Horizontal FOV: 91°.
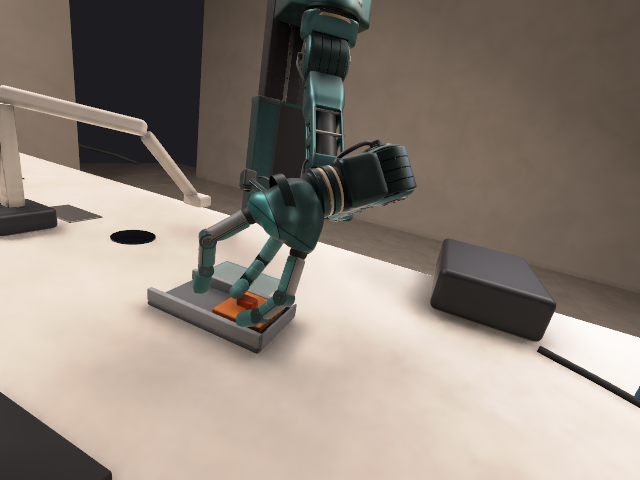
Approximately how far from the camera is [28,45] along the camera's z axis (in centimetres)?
268.1

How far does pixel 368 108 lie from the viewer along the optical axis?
3.937 metres

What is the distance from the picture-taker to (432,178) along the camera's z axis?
383.9 cm

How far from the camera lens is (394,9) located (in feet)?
11.770

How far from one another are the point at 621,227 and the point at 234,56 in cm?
512.5

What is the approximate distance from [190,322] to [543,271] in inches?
159.27

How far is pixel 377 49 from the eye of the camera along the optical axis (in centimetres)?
374.8

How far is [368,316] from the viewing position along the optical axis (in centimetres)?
50.6

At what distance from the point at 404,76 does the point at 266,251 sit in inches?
155.83

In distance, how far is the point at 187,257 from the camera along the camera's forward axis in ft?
1.960

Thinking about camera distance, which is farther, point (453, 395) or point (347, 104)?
point (347, 104)

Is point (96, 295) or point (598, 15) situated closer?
point (96, 295)

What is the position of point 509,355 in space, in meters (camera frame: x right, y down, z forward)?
(0.282, 0.172, 0.469)

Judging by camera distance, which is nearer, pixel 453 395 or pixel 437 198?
pixel 453 395

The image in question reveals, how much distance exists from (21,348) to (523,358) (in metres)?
0.630

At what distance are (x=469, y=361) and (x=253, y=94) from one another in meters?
4.769

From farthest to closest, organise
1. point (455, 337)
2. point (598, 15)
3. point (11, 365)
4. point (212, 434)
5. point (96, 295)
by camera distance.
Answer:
point (598, 15)
point (455, 337)
point (96, 295)
point (11, 365)
point (212, 434)

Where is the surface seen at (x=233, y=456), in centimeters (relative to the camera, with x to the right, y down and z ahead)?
(-7.1, 17.7, 25.8)

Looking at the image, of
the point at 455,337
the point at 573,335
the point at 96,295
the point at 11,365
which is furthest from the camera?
the point at 573,335

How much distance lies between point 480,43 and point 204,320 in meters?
4.123

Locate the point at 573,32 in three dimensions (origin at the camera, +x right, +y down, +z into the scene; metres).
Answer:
(2.458, -2.012, 3.058)

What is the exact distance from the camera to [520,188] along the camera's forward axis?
3516 millimetres

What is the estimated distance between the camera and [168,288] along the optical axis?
0.483 metres
